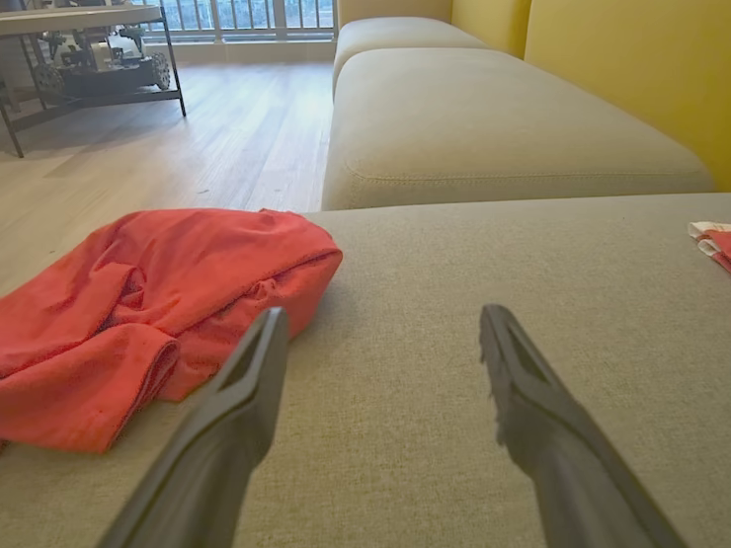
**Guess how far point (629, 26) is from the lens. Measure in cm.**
Point (629, 26) sits about 93.9 centimeters away.

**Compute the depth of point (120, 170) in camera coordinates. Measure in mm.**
I'd say 1665 millimeters.

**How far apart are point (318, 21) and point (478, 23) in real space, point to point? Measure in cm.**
They're about 200.8 centimeters apart.

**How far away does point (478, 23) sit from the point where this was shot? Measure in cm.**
I'd say 200.8 centimeters.

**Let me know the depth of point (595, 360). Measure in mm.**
It's 265 millimeters away.

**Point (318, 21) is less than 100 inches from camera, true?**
No

